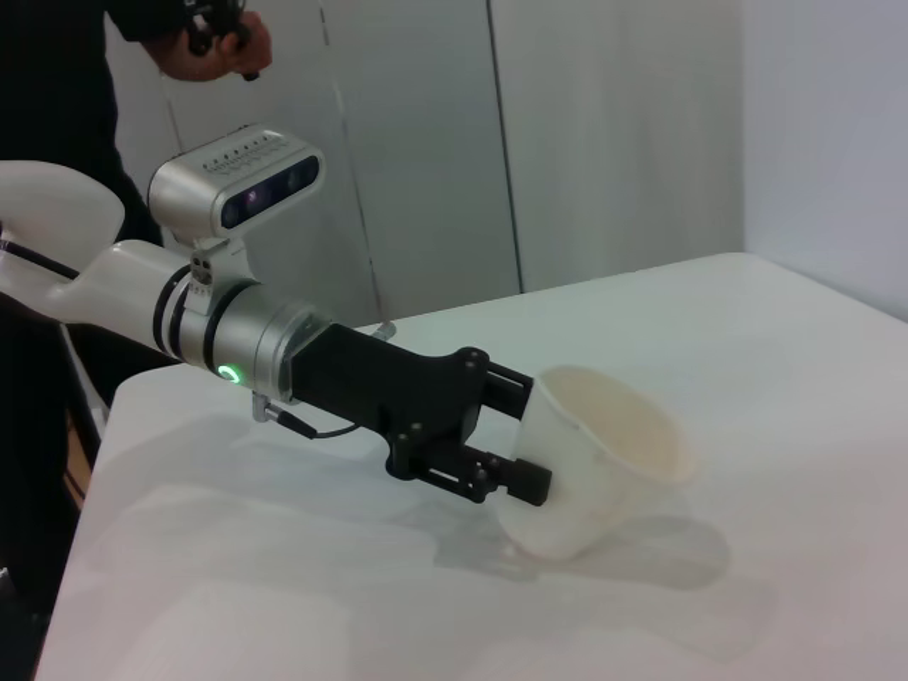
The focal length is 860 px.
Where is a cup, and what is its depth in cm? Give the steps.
Location: (609, 453)
Opposite edges: (531, 391), (619, 521)
Size in pixels = sqrt((619 - 531)^2 + (521 - 391)^2) = 157 px
True size ≈ 7.3 cm
Distance = focal length * true size / size in pixels = 860 * 7.3 / 157 = 40.0 cm
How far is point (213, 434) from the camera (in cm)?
61.5
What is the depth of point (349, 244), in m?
1.930
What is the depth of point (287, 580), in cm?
45.1
